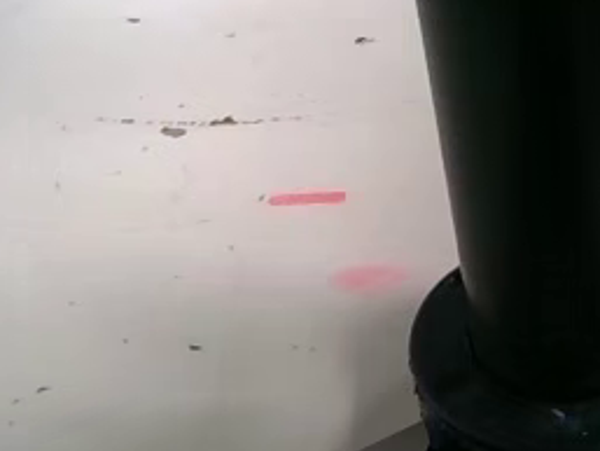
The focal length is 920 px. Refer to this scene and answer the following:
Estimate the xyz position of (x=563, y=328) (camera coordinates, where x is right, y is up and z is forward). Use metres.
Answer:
(0.021, -0.008, 0.070)

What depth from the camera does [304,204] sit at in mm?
139

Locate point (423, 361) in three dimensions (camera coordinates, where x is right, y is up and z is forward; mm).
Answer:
(11, -12, 80)

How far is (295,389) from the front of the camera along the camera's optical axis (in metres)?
0.113

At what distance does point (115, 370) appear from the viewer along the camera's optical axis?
121mm

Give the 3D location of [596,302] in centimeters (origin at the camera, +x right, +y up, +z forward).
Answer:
(2.3, -0.6, 6.9)

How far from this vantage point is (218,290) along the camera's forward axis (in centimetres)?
12.9

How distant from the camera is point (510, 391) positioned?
0.248 feet

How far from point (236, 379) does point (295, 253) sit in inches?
0.91

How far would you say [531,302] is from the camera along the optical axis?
6.9 centimetres

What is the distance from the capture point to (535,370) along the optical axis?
73 mm

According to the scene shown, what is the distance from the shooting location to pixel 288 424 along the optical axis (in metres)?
0.109

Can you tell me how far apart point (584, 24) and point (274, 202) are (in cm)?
8.6

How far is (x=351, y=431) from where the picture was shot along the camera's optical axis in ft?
0.347
